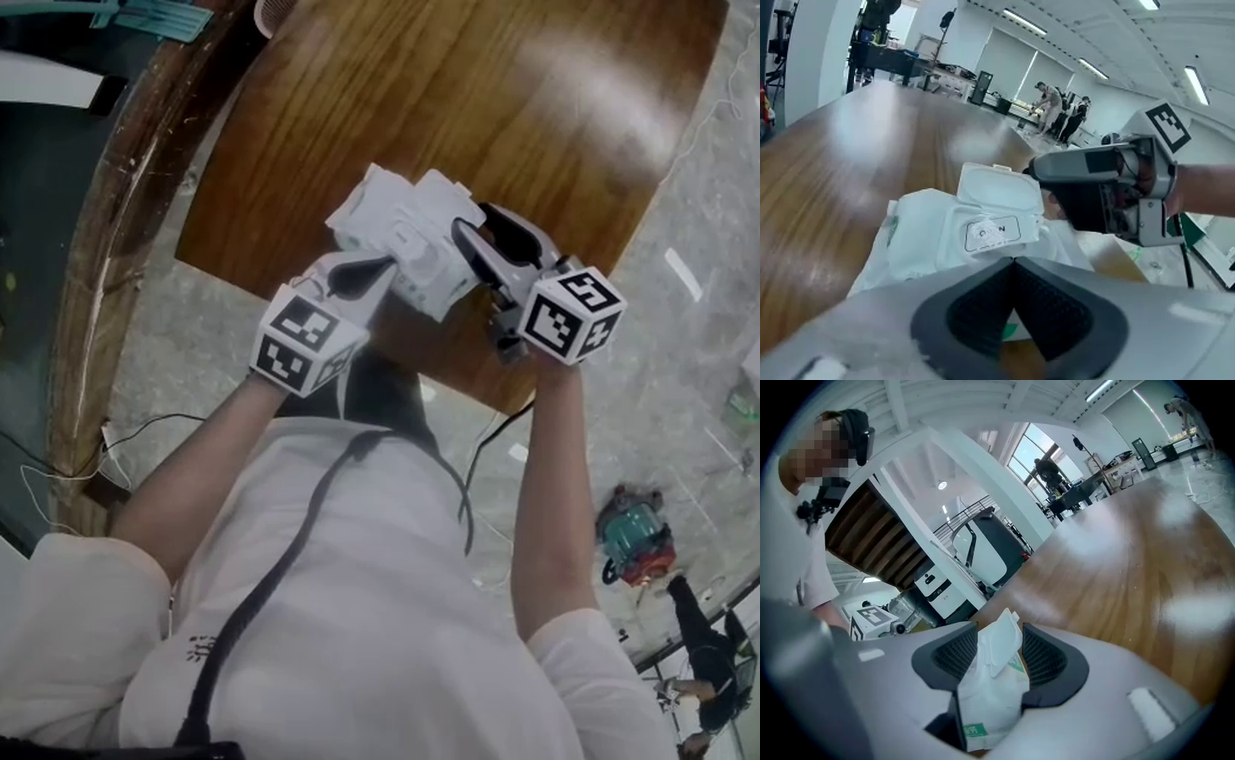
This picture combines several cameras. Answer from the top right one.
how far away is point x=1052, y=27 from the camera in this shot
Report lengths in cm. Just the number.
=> 314
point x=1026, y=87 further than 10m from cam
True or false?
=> false
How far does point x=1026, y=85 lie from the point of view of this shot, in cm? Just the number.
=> 495
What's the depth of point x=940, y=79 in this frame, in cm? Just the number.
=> 468
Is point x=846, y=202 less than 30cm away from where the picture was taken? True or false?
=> true
